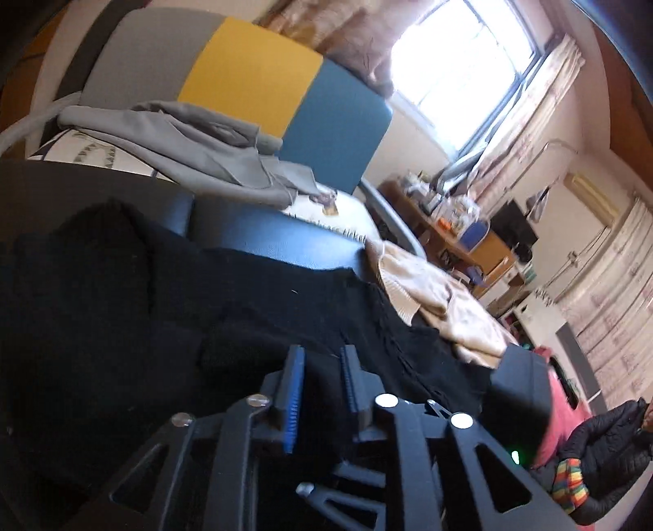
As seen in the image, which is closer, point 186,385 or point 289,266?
point 186,385

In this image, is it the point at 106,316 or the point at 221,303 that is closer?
the point at 106,316

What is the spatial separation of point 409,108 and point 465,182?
0.61 m

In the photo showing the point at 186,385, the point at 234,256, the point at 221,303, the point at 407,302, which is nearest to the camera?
the point at 186,385

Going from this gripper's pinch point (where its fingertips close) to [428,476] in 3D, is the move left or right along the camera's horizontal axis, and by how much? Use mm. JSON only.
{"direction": "right", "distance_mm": 27}

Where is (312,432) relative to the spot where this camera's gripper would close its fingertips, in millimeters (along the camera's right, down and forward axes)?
(-5, 48, -5)

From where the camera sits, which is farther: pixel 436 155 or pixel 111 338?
pixel 436 155

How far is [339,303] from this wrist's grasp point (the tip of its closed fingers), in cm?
14.3

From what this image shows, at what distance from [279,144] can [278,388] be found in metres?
0.78

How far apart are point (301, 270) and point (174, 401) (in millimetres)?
183

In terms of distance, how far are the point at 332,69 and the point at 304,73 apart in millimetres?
109

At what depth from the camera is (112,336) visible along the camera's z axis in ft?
0.37

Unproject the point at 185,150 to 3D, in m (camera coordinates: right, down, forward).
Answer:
(-0.312, -0.312, 0.459)

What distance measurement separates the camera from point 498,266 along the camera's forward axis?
5.779 feet

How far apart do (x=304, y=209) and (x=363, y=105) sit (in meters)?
0.53

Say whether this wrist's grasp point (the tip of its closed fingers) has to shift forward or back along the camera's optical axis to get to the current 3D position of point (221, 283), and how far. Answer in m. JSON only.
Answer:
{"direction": "forward", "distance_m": 0.062}

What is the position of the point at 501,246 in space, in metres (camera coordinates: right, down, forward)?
(1.558, -0.340, 1.746)

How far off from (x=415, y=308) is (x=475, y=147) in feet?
5.23

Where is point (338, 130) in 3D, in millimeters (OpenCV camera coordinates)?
(64, -556, 778)

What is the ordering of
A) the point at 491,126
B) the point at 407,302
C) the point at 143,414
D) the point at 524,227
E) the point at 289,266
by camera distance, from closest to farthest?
the point at 143,414
the point at 289,266
the point at 407,302
the point at 491,126
the point at 524,227

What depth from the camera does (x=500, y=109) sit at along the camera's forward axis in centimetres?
104.7

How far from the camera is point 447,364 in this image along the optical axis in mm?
319

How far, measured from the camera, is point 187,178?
0.46 m

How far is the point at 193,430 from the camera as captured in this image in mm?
64

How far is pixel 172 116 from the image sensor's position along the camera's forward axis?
1.489 ft

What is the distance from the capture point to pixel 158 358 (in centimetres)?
12.4

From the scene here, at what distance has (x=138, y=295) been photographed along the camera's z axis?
0.14 meters
